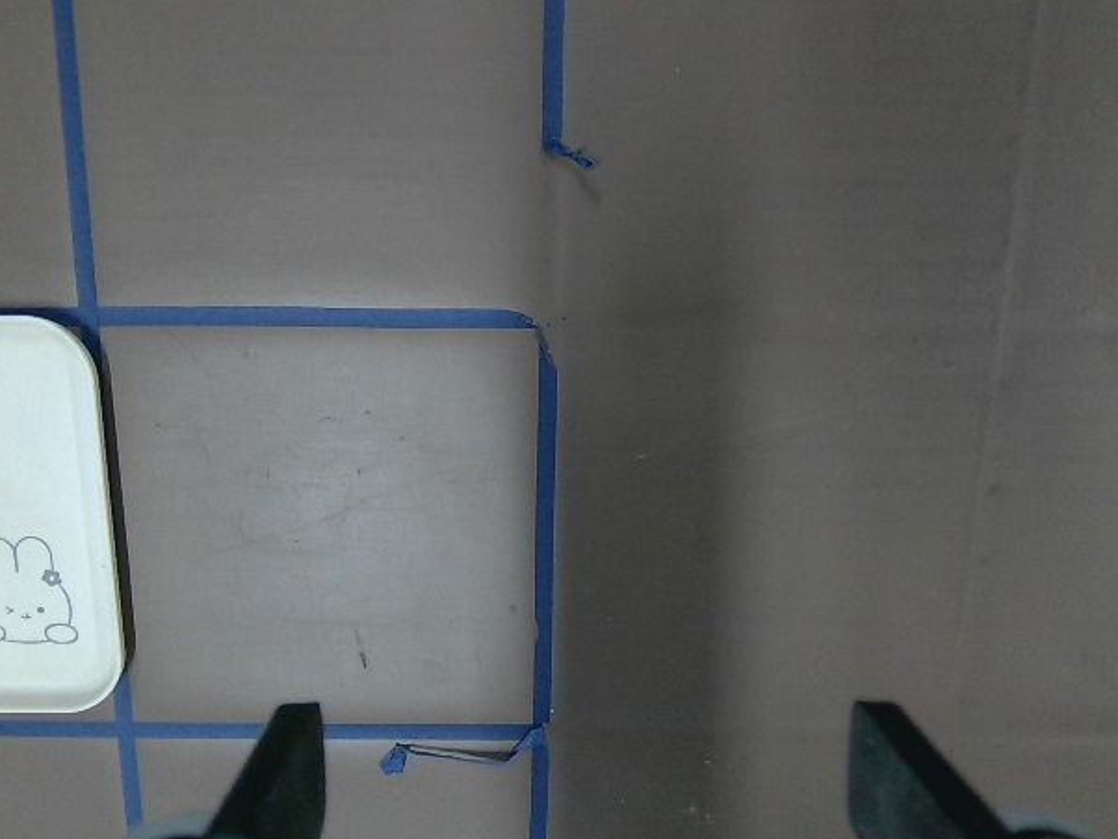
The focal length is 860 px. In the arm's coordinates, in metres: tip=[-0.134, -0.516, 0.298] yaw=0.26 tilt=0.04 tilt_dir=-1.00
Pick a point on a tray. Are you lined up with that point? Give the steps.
Tray: pixel (23, 520)
Where the gripper would land: (548, 430)
Offset right in the image ≈ -0.289 m
Offset up in the image ≈ -0.042 m
Image right, in the arm's axes = (cos(yaw), sin(yaw)) = (cos(0.26), sin(0.26)) = (0.966, 0.257)
Image up, in the arm's axes = (-sin(yaw), cos(yaw)) = (-0.257, 0.966)
Move = offset right × image right + offset up × image up = -0.289 × (0.966, 0.257) + (-0.042) × (-0.257, 0.966) = (-0.268, -0.115) m
Goal = tip + move = (-0.134, -0.516) + (-0.268, -0.115) = (-0.402, -0.631) m
Distance to move = √((-0.268)² + (-0.115)²) = 0.292 m
Lined up (within 0.02 m)? 0.292 ≥ 0.02, so no
